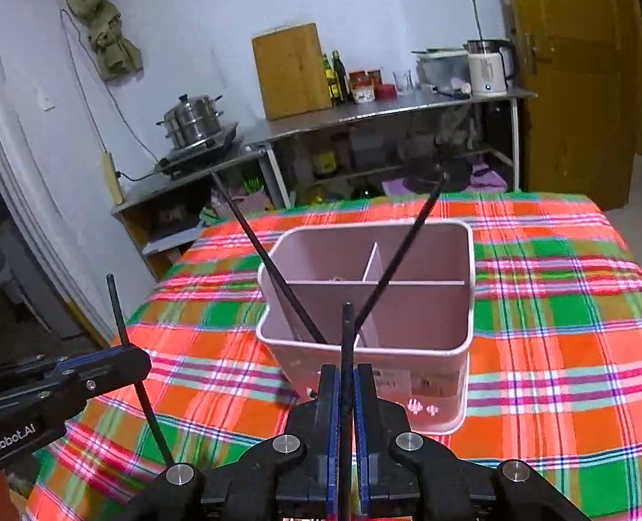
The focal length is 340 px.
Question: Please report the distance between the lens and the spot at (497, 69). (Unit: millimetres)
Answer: 1050 mm

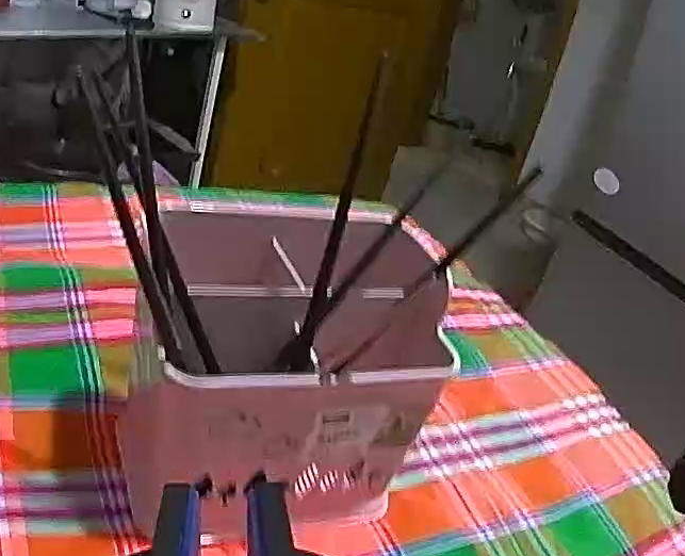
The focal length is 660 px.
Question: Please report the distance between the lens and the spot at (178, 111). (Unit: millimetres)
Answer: 1711 mm

